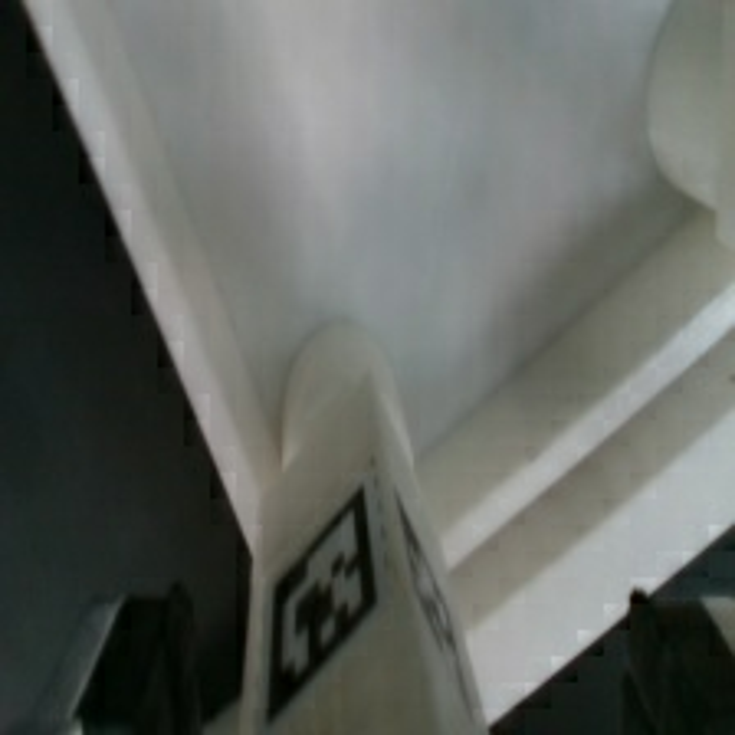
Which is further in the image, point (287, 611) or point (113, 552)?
point (113, 552)

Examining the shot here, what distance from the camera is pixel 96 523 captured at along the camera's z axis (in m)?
0.154

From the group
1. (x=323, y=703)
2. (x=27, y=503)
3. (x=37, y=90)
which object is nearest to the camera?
(x=323, y=703)

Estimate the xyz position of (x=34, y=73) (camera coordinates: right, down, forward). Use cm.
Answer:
(-8.3, -4.0, 12.7)

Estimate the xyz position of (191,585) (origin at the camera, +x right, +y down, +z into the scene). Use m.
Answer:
(-0.056, 0.039, 0.162)

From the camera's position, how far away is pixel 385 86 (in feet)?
0.451

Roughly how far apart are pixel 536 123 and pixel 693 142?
0.040 m

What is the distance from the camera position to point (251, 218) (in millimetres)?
140

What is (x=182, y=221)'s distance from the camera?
0.437 feet

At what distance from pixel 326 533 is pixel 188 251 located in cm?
6.0

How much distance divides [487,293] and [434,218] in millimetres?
21

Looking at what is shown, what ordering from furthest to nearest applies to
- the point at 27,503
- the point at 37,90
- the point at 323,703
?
the point at 27,503, the point at 37,90, the point at 323,703

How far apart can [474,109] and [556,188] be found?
0.093ft

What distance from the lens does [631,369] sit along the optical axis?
0.144 metres

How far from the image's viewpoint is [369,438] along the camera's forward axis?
0.107 m

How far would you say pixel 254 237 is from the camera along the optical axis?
14.1cm

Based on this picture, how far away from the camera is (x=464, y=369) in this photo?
15.8cm

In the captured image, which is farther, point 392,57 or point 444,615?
point 392,57

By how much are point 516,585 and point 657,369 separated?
51 millimetres

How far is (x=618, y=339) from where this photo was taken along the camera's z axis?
15.1 cm

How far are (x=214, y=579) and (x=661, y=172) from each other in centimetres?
15.1

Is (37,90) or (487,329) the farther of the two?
(487,329)

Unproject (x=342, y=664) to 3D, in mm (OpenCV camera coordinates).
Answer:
(-5, 26, 80)
